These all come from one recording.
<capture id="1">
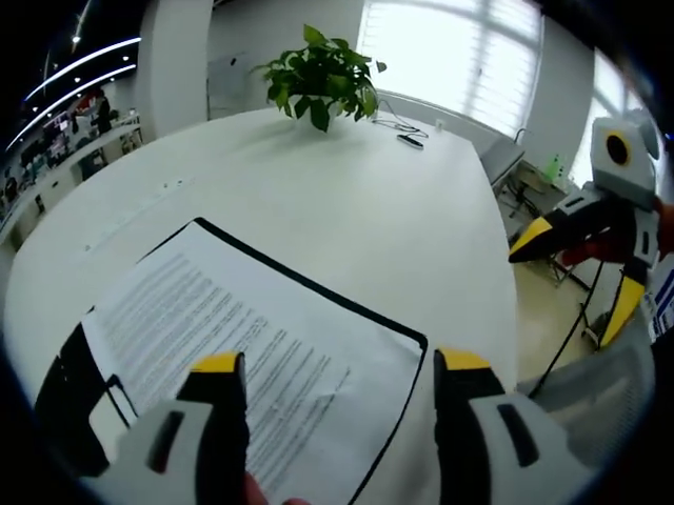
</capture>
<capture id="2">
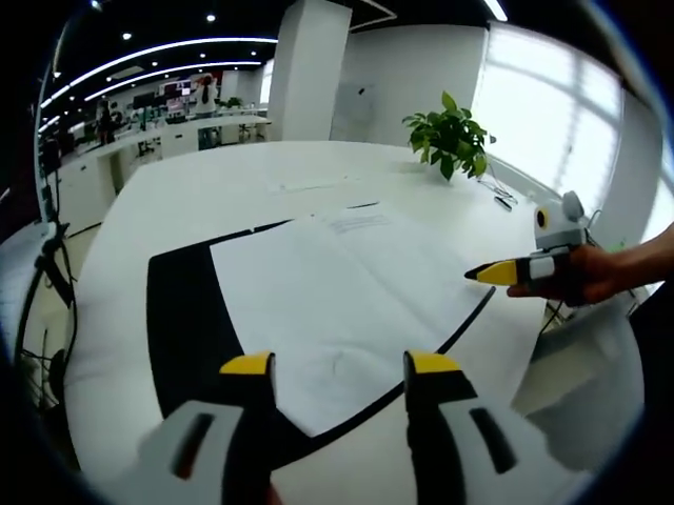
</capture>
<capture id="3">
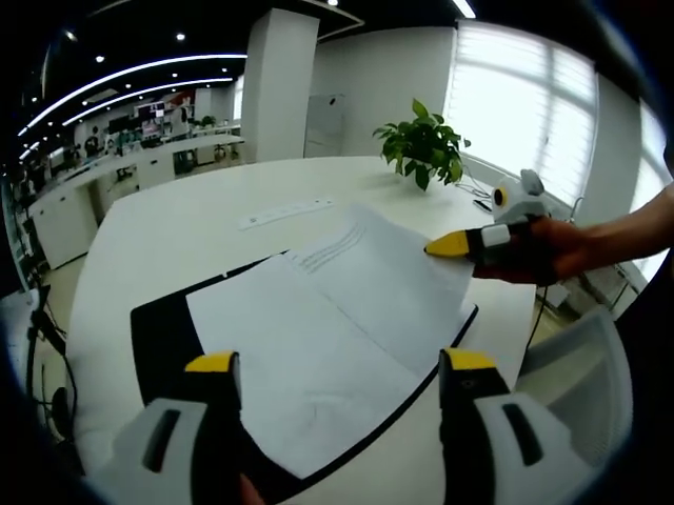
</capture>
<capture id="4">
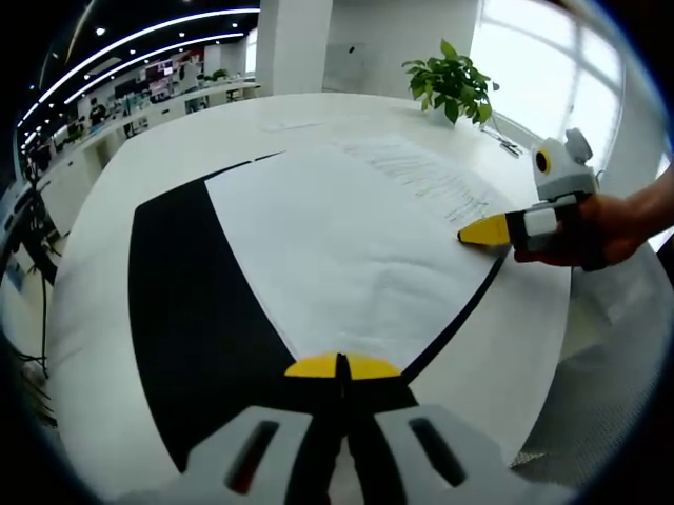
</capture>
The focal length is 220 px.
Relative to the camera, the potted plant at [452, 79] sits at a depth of 57.2 centimetres.
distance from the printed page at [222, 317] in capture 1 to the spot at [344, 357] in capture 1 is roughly 10.7 centimetres
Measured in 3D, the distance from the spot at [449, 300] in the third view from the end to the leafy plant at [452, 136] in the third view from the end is 75.4 centimetres.
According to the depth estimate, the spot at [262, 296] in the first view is 18.7 centimetres from the camera.
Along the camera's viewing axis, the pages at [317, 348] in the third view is 24.6 centimetres out.
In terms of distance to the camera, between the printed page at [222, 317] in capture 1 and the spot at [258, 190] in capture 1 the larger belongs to the spot at [258, 190] in capture 1.
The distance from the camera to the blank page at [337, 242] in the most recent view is 18.3 centimetres.
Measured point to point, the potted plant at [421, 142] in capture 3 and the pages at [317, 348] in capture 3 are 84.6 centimetres apart.
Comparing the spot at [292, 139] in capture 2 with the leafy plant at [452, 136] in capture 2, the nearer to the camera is the leafy plant at [452, 136] in capture 2.
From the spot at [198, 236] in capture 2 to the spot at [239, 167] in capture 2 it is 37.7 centimetres.
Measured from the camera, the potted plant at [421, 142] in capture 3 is 77.3 centimetres away.
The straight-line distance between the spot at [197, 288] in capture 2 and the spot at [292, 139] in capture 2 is 285.2 centimetres.
